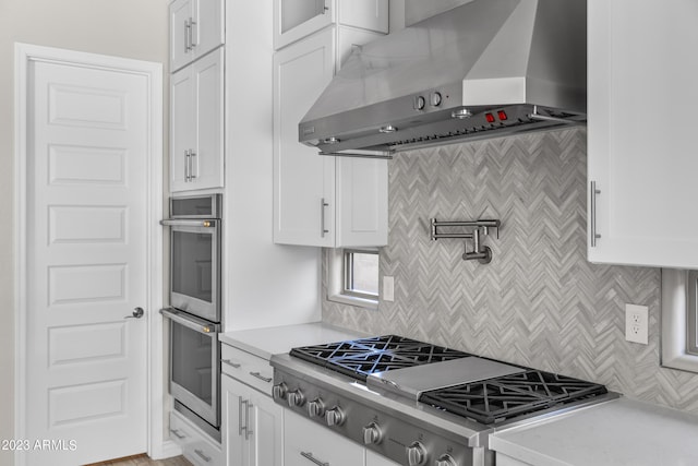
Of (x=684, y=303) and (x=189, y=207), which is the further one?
(x=189, y=207)

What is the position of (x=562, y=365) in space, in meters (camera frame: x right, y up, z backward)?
(0.74, -0.46, -2.05)

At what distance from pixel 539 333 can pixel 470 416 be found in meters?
0.64

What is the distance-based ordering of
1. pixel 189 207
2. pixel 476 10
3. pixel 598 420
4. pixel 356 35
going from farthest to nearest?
pixel 189 207 → pixel 356 35 → pixel 476 10 → pixel 598 420

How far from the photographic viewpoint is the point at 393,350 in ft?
7.94

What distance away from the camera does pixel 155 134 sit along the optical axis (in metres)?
3.62

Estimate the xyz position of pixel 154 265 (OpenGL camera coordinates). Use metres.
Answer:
(-1.19, -0.20, -3.62)

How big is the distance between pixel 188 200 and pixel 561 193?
83.4 inches

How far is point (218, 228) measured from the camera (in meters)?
2.96

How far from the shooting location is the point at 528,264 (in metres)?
2.16

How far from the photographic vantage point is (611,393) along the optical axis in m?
1.87

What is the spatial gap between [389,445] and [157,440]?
2291 mm

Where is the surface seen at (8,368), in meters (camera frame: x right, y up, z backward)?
(-1.86, -0.74, -3.24)

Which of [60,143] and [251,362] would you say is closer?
[251,362]

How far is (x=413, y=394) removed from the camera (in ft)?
5.90

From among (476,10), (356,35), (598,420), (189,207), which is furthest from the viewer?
(189,207)

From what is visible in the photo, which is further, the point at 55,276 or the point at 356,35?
the point at 55,276

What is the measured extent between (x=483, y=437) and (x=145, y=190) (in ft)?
8.95

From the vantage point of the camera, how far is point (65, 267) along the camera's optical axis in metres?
3.40

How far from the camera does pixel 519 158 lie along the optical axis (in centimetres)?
218

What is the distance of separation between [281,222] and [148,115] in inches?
49.4

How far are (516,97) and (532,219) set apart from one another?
0.67 m

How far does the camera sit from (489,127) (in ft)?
6.31
